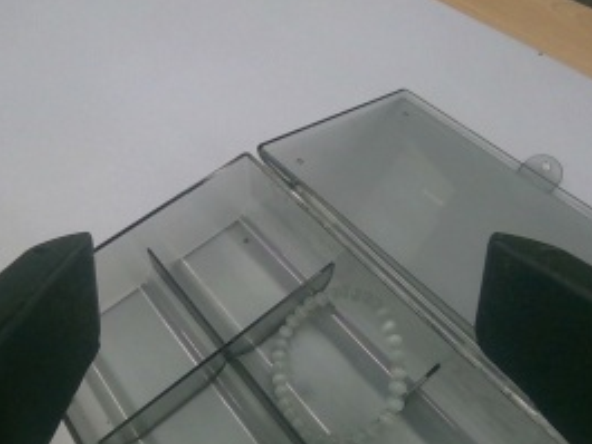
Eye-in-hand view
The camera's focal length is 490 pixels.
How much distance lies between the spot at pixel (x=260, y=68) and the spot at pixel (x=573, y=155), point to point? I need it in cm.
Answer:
19.1
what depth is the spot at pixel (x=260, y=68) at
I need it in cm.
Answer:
32.5
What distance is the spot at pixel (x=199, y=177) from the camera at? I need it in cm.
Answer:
27.3
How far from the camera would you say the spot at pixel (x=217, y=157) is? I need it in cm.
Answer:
28.2
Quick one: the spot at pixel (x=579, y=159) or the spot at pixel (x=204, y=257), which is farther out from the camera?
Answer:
spot at pixel (x=579, y=159)
